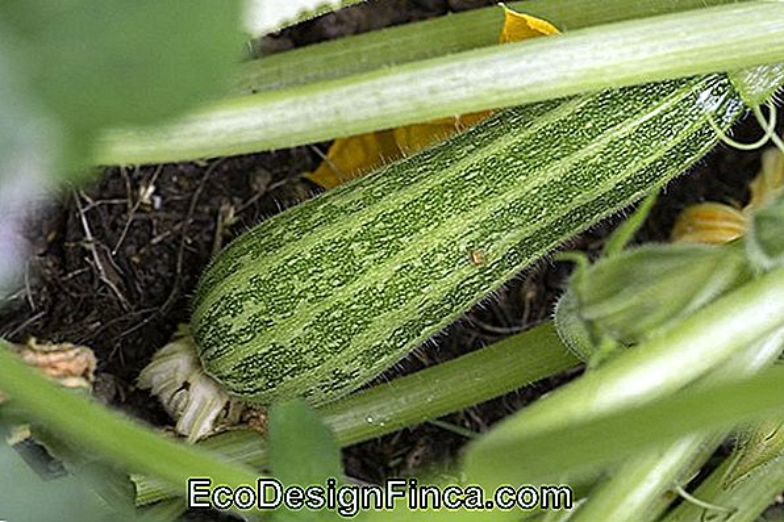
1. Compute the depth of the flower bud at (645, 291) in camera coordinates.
Estimated at 54.0 centimeters.
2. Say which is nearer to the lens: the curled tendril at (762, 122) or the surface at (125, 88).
It's the surface at (125, 88).
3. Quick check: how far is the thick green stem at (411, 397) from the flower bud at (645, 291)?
Around 18.0 centimeters.
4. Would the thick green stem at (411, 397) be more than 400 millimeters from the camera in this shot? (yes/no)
Yes
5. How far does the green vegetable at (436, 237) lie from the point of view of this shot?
It's roughly 66.8 centimeters from the lens.
